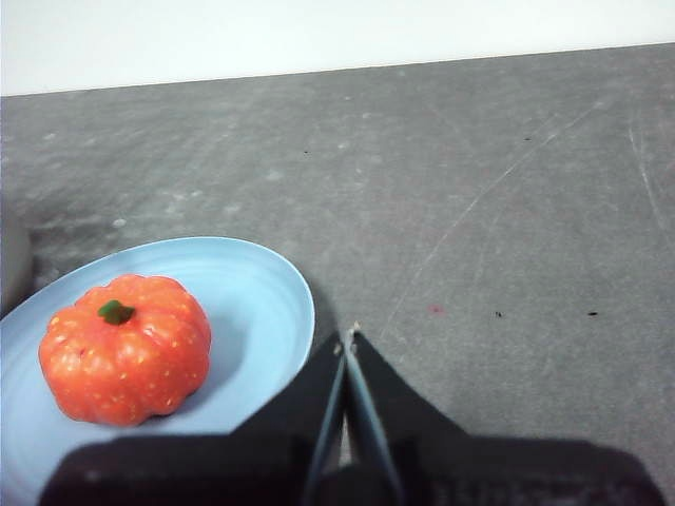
[request] Can you tell me whether the surface at (300, 344) or the surface at (227, 51) is closer to the camera?
[reply] The surface at (300, 344).
[request] depth check: the surface at (341, 151) beyond the surface at (282, 89)?
[reply] Nope.
[request] The surface at (108, 429) closer than 10 centimetres to the lens?
[reply] Nope.
[request] Between the surface at (227, 51) and the surface at (341, 151), how far is it? Measure in cm.
[reply] 37.1 centimetres.
[request] How far back from the lens is the surface at (586, 205)? Measure in cm.
[reply] 36.5 centimetres.
[request] Find the depth of the surface at (446, 168). Measure in cm.
[reply] 43.8 centimetres.
